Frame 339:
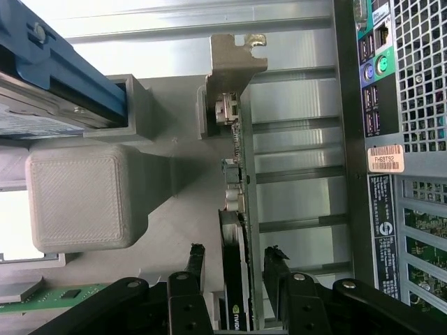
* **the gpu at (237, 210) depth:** 145 mm
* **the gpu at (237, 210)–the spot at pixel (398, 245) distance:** 144 mm
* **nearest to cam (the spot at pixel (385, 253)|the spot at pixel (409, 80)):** the spot at pixel (409, 80)
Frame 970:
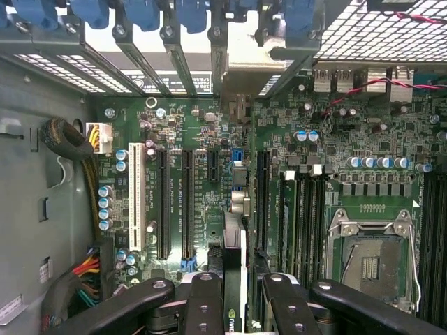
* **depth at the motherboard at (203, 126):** 227 mm
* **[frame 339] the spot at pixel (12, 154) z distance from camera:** 206 mm
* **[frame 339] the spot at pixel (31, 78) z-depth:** 86 mm
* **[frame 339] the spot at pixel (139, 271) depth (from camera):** 213 mm
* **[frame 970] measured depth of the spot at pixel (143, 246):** 227 mm
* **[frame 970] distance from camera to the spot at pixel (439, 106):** 230 mm
